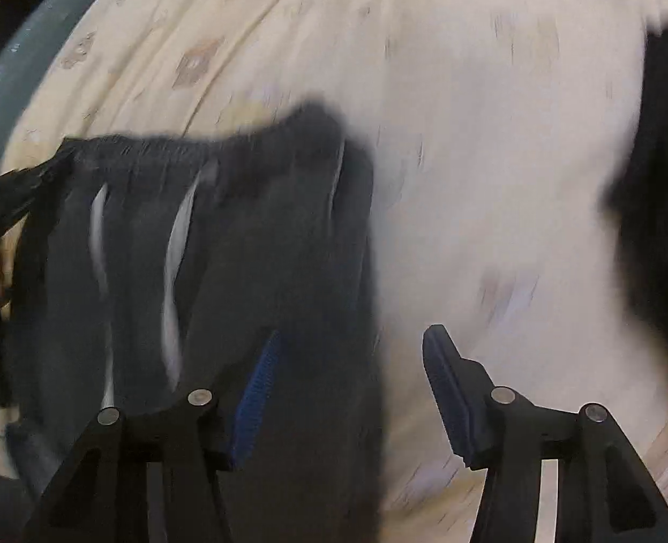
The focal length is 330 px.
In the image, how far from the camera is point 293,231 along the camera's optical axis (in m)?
0.14

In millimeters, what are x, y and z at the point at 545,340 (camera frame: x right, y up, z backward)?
(90, -31, -119)

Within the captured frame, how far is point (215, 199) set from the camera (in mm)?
165

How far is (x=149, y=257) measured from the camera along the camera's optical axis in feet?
0.57

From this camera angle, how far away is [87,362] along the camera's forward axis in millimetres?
179

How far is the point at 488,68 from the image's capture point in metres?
0.15

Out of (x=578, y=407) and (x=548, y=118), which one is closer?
(x=578, y=407)

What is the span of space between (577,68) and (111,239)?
12.47 inches

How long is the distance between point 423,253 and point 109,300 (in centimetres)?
19.7

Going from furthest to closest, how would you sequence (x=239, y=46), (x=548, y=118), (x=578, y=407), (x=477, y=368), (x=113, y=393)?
(x=239, y=46) > (x=113, y=393) > (x=548, y=118) > (x=578, y=407) > (x=477, y=368)

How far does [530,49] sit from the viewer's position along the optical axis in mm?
139

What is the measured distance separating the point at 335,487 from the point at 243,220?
130mm

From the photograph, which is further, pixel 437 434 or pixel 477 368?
pixel 437 434

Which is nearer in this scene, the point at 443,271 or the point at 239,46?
the point at 443,271

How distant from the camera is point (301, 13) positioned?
21.0 cm

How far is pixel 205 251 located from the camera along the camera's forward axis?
0.16 m

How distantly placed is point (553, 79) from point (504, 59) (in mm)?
32

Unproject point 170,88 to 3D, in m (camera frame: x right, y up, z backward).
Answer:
(-0.151, 0.162, -0.239)

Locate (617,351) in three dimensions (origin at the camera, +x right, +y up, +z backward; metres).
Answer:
(0.125, -0.039, -0.104)

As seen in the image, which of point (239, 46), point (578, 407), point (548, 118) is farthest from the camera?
point (239, 46)

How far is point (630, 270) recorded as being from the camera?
10.7 centimetres

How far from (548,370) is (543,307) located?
2.9 centimetres

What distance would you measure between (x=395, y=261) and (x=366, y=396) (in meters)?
0.06
